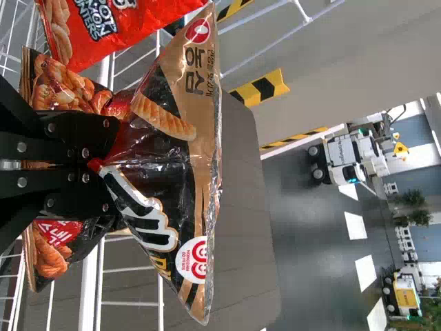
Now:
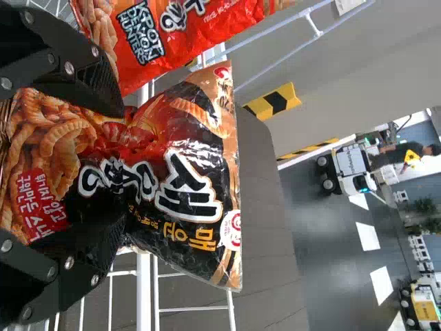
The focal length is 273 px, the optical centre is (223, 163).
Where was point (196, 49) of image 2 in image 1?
[146, 27]
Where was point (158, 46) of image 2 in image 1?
[111, 23]
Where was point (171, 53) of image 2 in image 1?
[124, 30]
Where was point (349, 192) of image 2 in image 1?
[338, 182]
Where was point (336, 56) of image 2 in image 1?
[325, 44]
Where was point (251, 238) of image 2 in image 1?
[227, 220]
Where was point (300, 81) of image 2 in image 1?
[288, 68]
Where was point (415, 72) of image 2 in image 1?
[403, 63]
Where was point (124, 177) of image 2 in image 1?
moved
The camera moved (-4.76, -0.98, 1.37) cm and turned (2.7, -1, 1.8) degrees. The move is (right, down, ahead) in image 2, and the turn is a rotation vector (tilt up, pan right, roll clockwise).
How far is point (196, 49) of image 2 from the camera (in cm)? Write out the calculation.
Match in image 1: (146, 27)
Lens distortion: small
Corrected for the turn = (146, 27) rotated by (-2.7, 1, -1.8) degrees = (149, 46)
Disparity in x = 149 − 196 = -47 px
Pixels from centre = 149 − 223 = -74 px
Depth = (focal length × move right − pixels from centre × move ahead) ÷ disparity = (273 × (-4.76) − (-74) × 1.37) ÷ (-47) = (-1299.48 − (-101.38)) ÷ (-47) = -1198.1 ÷ (-47) = 25.5 cm
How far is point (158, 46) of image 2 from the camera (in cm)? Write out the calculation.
Match in image 1: (111, 23)
Lens distortion: small
Corrected for the turn = (111, 23) rotated by (-2.7, 1, -1.8) degrees = (115, 43)
Disparity in x = 115 − 158 = -43 px
Pixels from centre = 115 − 223 = -108 px
Depth = (focal length × move right − pixels from centre × move ahead) ÷ disparity = (273 × (-4.76) − (-108) × 1.37) ÷ (-43) = (-1299.48 − (-147.96)) ÷ (-43) = -1151.52 ÷ (-43) = 26.8 cm
